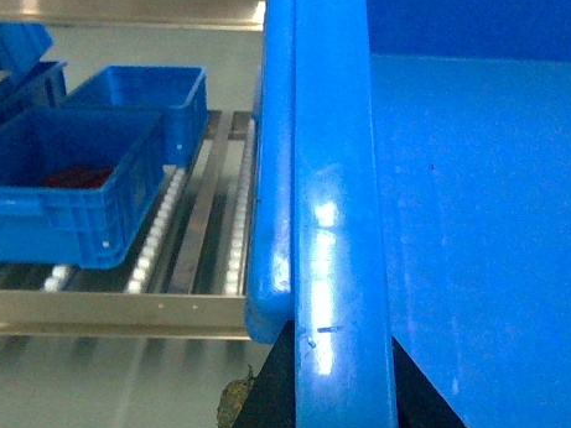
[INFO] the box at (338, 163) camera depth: 9.1 centimetres
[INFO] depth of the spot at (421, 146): 26.9 centimetres
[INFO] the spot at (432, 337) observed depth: 22.8 centimetres
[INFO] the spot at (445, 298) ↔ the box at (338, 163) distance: 17.2 centimetres
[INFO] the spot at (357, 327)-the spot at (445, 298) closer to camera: the spot at (357, 327)
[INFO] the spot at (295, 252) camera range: 8.6 centimetres
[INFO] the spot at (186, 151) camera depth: 129.3 centimetres
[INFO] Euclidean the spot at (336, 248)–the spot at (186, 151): 124.8 centimetres
